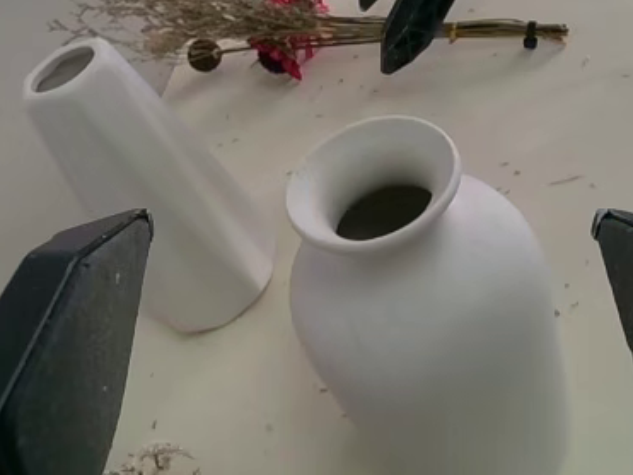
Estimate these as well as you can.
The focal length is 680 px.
what is distance of the spot at (220,233) to the camera
A) 59.8 cm
B) 32.7 cm
=> B)
Is the gap between the camera and the spot at (517,412) smaller than 10 cm?
A) Yes
B) No
=> B)
Please determine whether the spot at (318,188) is closer to the camera than the spot at (565,443).
A) Yes
B) No
=> A)
Can you tell how far the spot at (62,53) is from the camera?
A) 28.1 cm
B) 236.3 cm
C) 116.2 cm
D) 57.2 cm
=> A)
In this picture, how far from the camera is the spot at (379,298)?
A) 4.8 cm
B) 17.8 cm
C) 34.3 cm
D) 9.3 cm
=> B)
How far away does the spot at (101,139) sit from the point where this was shot?
A) 13.3 cm
B) 27.7 cm
C) 57.8 cm
D) 6.4 cm
=> B)
How far do you reckon the spot at (517,412) is from the spot at (62,53)?
A) 49.4 cm
B) 22.8 cm
=> B)
